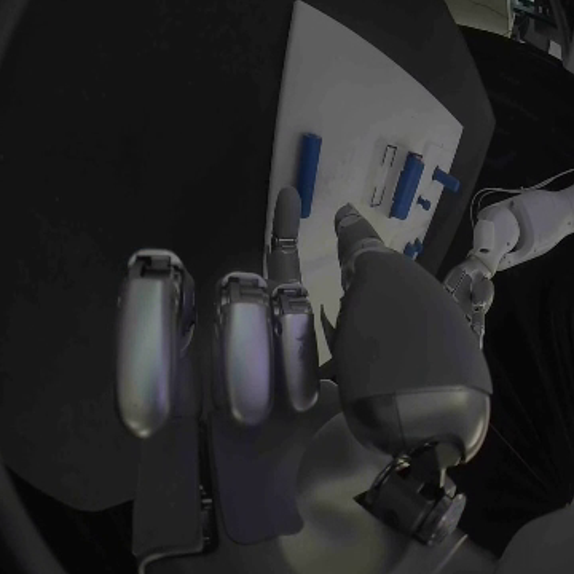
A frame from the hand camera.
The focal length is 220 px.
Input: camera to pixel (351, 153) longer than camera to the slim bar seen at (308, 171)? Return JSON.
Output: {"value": true}
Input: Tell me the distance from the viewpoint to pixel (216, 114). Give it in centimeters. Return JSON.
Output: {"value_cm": 10.5}
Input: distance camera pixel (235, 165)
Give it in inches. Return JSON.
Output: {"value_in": 5.1}
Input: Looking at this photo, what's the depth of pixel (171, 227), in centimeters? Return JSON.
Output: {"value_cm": 12.7}
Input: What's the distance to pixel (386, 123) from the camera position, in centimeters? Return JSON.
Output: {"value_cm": 17.1}
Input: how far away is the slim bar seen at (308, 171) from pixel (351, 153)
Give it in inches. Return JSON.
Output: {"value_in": 2.4}
